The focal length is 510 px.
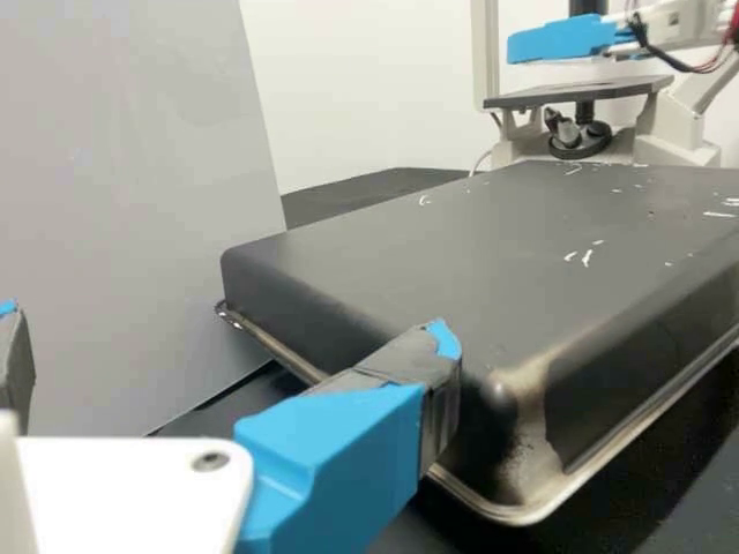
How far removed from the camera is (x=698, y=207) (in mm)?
328

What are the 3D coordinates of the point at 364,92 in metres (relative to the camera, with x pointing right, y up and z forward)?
(-0.006, 0.442, 1.232)

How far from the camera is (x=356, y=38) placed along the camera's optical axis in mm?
1185

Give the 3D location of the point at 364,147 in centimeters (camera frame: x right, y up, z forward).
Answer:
(-0.6, 32.5, 127.4)

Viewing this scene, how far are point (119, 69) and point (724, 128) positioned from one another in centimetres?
79.7

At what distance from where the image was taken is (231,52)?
366mm

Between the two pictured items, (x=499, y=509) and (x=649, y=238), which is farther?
(x=649, y=238)

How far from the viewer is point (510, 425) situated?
176mm

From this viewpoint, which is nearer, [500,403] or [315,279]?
[500,403]

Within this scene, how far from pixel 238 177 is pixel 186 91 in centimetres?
6.7

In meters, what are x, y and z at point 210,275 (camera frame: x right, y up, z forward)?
(-0.116, 0.003, 0.384)

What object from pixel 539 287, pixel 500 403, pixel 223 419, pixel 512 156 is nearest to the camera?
pixel 500 403

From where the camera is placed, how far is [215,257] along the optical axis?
1.261 feet

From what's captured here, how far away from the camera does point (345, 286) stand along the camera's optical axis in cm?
28.3

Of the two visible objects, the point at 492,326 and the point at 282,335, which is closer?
the point at 492,326

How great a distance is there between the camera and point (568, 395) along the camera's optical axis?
0.621ft

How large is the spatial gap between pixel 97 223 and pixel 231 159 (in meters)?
0.10

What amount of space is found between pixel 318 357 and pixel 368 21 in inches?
43.21

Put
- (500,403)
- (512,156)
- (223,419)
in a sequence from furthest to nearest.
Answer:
(512,156)
(223,419)
(500,403)

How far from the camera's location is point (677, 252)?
0.27 m

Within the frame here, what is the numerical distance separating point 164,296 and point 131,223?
0.181 ft

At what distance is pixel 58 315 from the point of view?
318mm

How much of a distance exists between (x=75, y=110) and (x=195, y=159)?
0.250 ft
